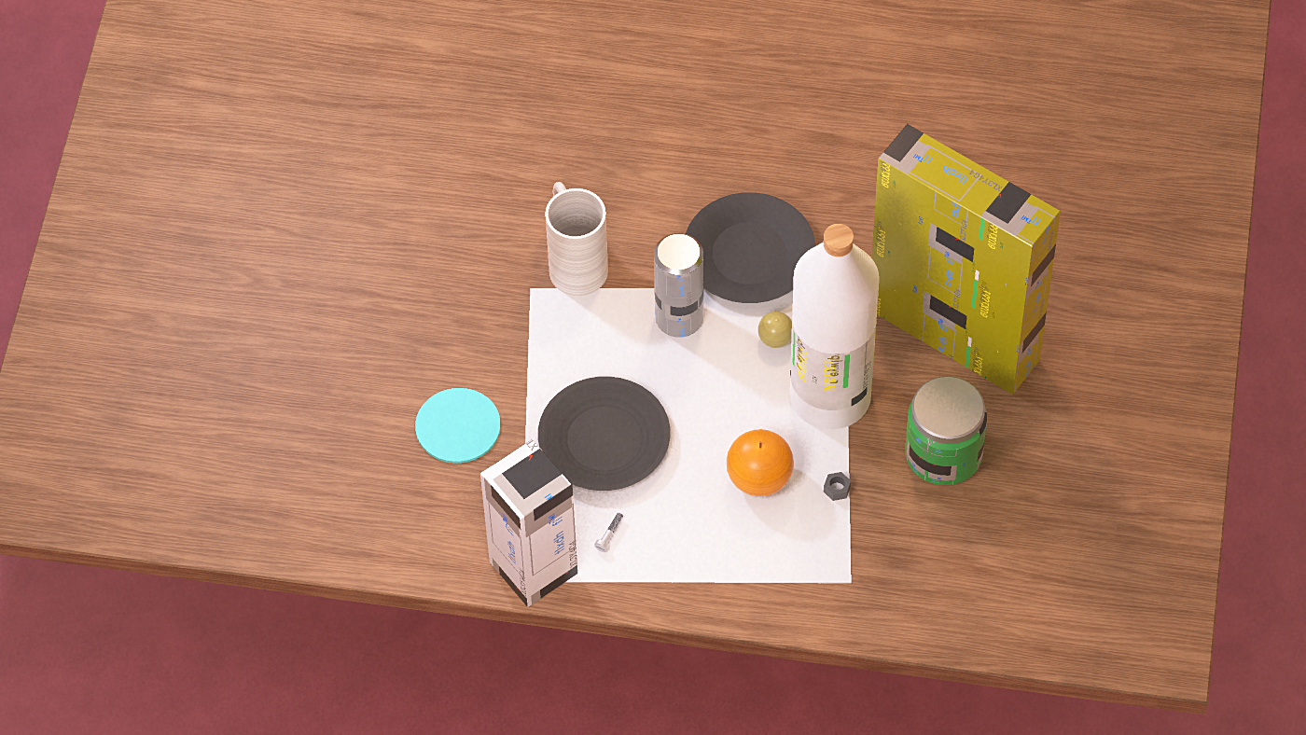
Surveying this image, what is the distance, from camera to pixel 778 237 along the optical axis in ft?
13.875

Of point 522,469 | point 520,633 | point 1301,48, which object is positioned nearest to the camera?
point 522,469

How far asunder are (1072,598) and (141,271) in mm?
1086

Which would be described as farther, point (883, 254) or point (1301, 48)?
point (1301, 48)

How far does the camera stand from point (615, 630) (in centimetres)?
399.7

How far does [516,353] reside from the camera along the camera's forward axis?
4161 mm

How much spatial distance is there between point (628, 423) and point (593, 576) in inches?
7.38

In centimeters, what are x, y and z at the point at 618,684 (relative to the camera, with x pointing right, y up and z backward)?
(-4.3, -38.6, -466.1)

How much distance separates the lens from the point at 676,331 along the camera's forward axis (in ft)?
13.625

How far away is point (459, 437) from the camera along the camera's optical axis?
410.2 cm

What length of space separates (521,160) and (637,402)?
0.350 meters

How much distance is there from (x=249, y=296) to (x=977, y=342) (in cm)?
80.1

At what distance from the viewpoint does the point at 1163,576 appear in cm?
400.7

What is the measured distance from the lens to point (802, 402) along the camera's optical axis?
408.2 cm

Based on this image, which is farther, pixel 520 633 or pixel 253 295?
pixel 520 633

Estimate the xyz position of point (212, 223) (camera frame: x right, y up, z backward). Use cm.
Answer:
(-49.1, 16.0, -425.5)

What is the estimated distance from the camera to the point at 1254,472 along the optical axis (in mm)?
4803

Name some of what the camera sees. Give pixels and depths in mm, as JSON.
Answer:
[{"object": "box", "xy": [530, 522], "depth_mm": 3855}, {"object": "nut", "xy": [837, 479], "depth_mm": 4064}]
